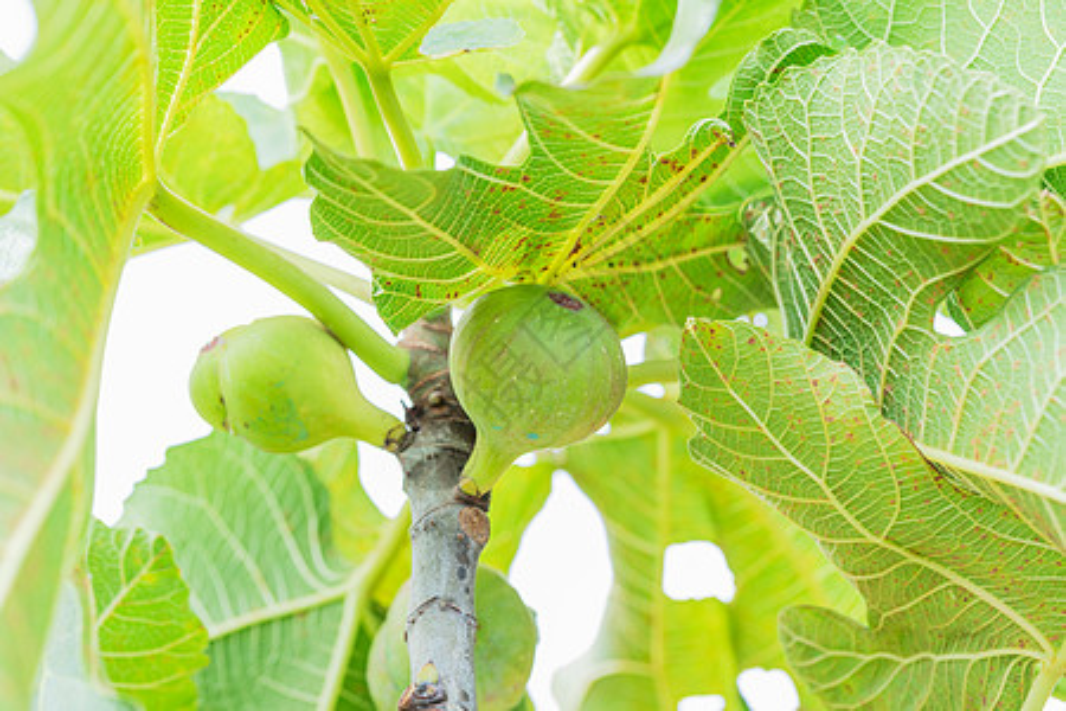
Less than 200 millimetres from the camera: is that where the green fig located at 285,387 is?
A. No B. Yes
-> A. No
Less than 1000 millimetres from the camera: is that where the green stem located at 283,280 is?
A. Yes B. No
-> A. Yes
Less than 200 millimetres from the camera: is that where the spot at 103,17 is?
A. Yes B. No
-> B. No
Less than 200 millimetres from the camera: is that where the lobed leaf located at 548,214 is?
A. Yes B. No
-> B. No
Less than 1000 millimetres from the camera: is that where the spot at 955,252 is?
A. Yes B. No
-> A. Yes
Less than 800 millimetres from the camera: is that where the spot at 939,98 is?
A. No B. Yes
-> B. Yes
